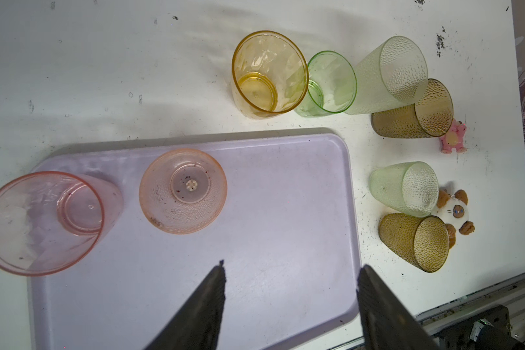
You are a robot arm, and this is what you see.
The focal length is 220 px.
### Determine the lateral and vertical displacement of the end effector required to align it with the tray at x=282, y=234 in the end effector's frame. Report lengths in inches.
left: 0.4 in; down: 6.0 in

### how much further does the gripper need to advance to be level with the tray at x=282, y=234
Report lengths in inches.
6.7 in

